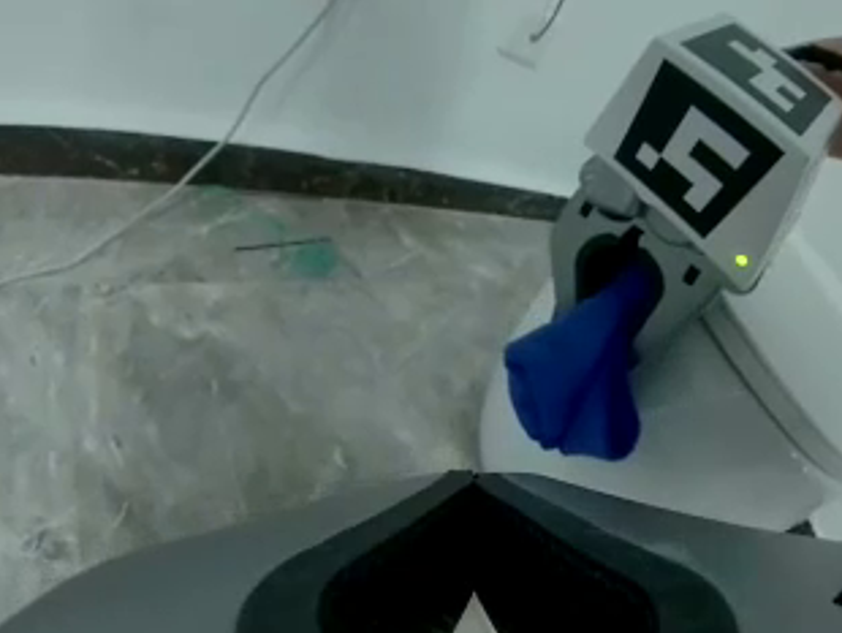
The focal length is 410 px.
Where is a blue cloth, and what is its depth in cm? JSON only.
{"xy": [571, 389], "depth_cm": 23.0}
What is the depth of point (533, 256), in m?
0.956
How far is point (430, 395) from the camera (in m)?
0.587
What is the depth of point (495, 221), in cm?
96.8
